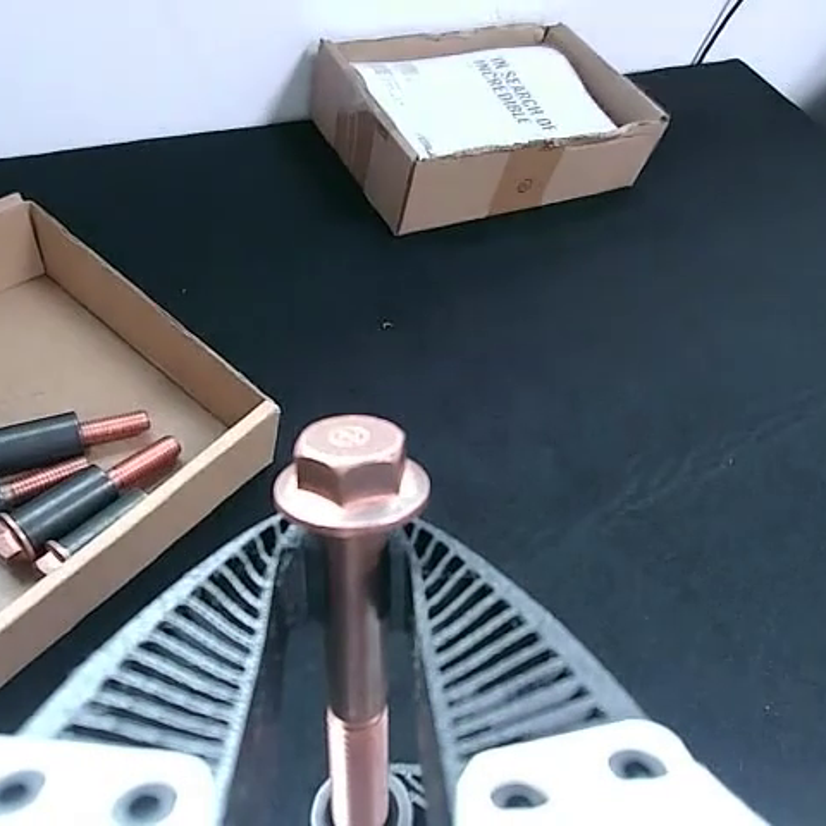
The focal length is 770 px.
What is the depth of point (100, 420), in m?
0.395
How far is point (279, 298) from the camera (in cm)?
49.6
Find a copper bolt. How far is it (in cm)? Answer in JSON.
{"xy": [350, 489], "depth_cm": 11.8}
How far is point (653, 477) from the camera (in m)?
0.462
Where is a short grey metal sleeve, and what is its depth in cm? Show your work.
Position in the image: (12, 448)
Edges: (26, 421), (36, 467)
Size in pixels = sqrt((36 - 26)**2 + (467 - 421)**2) = 47 px
Real size ~ 2.2 cm
Distance from the camera = focal length * real size / size in pixels = 770 * 2.2 / 47 = 36.0 cm
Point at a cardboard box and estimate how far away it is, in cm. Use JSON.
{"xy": [419, 193], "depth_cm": 53.5}
